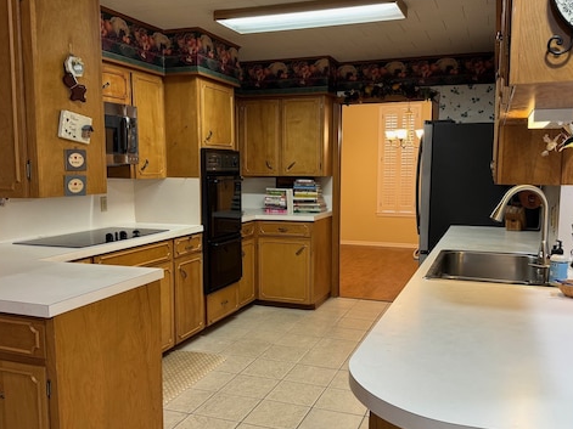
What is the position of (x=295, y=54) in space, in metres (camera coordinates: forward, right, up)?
(4.80, 0.08, 1.49)

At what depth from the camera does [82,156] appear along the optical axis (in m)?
2.26

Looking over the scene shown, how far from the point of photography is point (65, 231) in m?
3.50

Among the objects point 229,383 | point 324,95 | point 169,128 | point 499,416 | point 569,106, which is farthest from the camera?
point 324,95

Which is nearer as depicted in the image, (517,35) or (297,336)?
(517,35)

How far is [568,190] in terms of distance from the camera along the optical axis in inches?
102

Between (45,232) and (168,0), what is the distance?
5.52 feet

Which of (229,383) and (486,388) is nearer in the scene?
(486,388)

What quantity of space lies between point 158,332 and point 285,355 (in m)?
1.64

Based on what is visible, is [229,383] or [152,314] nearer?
[152,314]

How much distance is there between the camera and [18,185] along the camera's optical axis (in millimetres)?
2086

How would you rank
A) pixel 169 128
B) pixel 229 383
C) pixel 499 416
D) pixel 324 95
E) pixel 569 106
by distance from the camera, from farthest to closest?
pixel 324 95 → pixel 169 128 → pixel 229 383 → pixel 569 106 → pixel 499 416

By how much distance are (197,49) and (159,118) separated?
613 millimetres

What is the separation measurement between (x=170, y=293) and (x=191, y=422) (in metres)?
1.15

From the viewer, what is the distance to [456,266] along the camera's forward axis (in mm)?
2690

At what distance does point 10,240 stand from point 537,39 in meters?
2.99

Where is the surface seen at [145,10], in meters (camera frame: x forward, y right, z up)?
(3.51, -0.95, 1.38)

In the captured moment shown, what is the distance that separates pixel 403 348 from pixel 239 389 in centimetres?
212

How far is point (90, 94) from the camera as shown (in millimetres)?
2295

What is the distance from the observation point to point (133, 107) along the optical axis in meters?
3.62

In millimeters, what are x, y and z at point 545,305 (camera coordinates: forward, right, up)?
(1665, 851, -300)

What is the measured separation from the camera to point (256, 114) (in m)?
5.14

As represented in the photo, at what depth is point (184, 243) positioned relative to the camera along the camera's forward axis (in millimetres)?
3862
